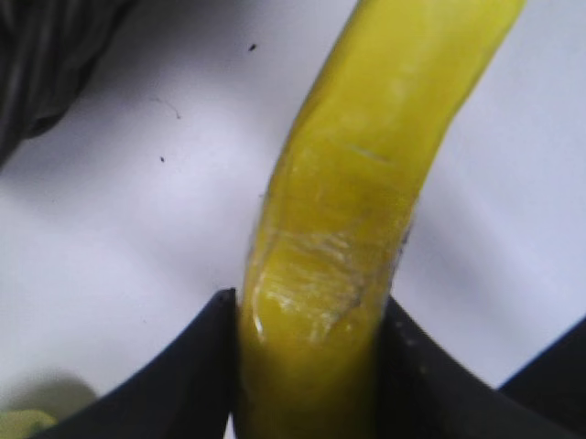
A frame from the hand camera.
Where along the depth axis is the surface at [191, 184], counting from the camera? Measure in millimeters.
185 millimeters from the camera.
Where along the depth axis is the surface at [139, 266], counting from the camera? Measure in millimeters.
189 millimeters from the camera.
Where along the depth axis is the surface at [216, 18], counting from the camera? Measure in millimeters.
177 millimeters from the camera.
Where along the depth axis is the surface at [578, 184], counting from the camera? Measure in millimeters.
220 millimeters from the camera.
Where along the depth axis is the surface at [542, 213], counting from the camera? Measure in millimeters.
218 millimeters from the camera.
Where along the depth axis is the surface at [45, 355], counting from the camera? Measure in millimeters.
193 millimeters from the camera.
